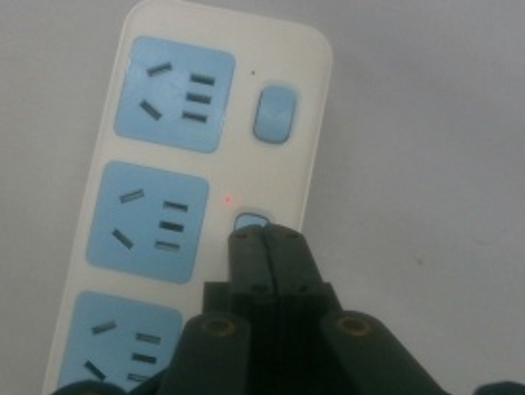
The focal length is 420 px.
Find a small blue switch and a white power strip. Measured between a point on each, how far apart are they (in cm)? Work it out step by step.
Small blue switch: at (278, 96), depth ~ 13.5 cm
White power strip: at (202, 165), depth ~ 13.3 cm
Difference across the image ~ 3.4 cm
Depth difference = 13.5 - 13.3 = 0.2 cm
Straight-line distance = sqrt(difference across the image**2 + depth difference**2) = sqrt(3.4**2 + 0.2**2) = 3.4 cm
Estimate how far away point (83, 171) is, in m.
0.162
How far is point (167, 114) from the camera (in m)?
0.134
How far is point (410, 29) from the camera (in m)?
0.167
